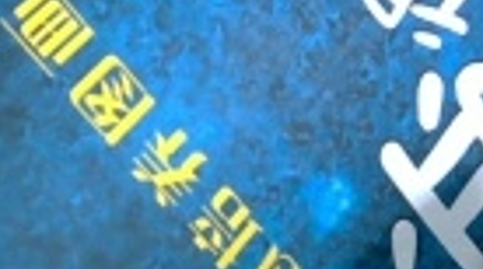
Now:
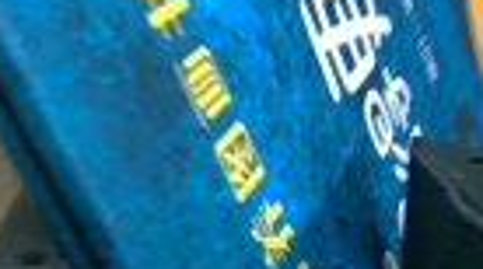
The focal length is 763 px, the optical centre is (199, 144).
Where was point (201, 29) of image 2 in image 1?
moved
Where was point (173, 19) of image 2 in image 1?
moved
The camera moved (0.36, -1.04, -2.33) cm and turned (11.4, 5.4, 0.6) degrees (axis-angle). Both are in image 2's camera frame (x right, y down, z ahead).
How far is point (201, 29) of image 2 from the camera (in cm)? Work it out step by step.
In image 1: it moved, so can't triangulate
Estimated depth ~ 8.6 cm
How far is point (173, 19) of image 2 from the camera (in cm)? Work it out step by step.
In image 1: it moved, so can't triangulate
Estimated depth ~ 8.3 cm
